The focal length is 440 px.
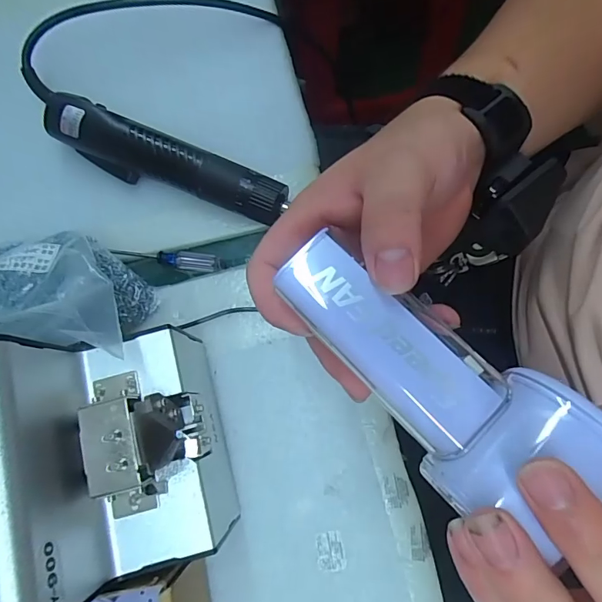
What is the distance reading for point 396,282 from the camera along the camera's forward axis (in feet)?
0.555

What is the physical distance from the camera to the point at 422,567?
287 mm

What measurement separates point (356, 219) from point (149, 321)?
7.59 inches

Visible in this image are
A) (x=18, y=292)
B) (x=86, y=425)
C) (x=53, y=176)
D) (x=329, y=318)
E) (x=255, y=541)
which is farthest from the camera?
(x=53, y=176)

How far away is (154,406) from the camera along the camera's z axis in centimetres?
23.6

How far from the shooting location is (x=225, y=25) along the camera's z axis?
0.375m

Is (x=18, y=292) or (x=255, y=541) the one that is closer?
(x=18, y=292)

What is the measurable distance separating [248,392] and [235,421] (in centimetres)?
2.2

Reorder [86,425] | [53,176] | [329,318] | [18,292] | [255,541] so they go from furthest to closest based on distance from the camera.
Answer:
[53,176] → [255,541] → [18,292] → [86,425] → [329,318]

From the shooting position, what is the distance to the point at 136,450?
22.0 centimetres

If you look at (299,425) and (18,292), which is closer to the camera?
(18,292)

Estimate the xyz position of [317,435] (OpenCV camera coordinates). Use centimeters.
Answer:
(1.2, 9.5, 31.1)

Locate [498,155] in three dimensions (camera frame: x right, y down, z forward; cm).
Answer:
(10.9, -8.1, 24.3)

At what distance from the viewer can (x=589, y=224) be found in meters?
0.274

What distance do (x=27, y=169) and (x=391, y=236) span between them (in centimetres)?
32.4

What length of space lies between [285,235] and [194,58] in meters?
0.254

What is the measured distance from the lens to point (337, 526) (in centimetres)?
29.5

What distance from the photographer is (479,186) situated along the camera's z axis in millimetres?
252

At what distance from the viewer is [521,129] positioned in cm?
24.1

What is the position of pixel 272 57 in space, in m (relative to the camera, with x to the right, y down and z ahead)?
(-0.025, -0.210, 0.379)

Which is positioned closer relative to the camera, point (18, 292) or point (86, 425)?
point (86, 425)

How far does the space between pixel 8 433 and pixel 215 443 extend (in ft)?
0.426
